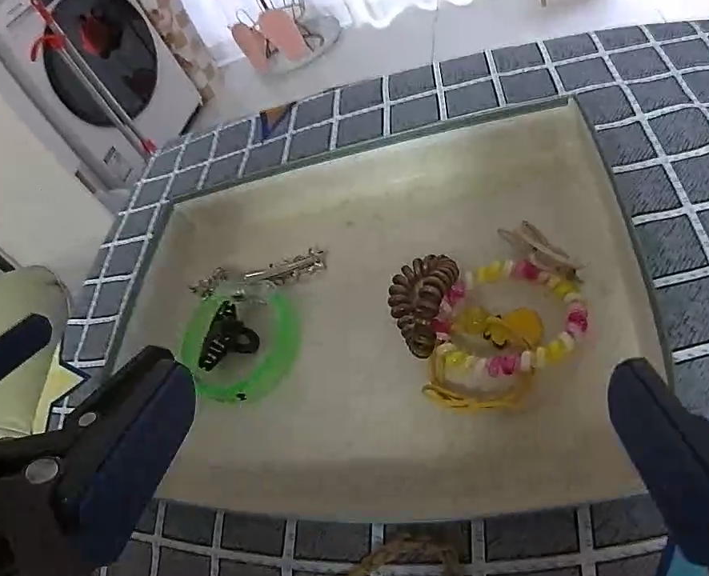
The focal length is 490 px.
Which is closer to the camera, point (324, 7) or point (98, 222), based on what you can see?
point (98, 222)

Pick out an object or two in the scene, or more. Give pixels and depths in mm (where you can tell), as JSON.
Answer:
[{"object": "beaded bracelet", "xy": [524, 311]}, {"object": "beige tray", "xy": [365, 463], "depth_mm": 213}, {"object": "green bangle", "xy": [245, 383]}, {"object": "brown spiral hair tie", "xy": [420, 299]}]

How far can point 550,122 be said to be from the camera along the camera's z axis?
25.2cm

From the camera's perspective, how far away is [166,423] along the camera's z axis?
91mm

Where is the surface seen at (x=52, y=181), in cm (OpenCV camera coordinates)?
(-67.5, -21.1, 92.4)

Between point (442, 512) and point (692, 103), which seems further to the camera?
point (692, 103)

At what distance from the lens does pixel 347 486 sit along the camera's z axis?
21.0cm

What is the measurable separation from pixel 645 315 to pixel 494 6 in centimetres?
162.7

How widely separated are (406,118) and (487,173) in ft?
0.315

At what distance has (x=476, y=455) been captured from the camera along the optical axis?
195mm

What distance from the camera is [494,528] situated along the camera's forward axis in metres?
0.177

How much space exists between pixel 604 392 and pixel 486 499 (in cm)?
6.6

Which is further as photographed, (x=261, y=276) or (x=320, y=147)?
(x=320, y=147)

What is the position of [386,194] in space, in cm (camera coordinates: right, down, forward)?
(2.0, -5.8, 30.0)

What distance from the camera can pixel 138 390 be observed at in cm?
8.9

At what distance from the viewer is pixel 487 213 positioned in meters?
0.261

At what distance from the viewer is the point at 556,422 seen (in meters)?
0.188

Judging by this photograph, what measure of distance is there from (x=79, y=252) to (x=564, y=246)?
106.3cm
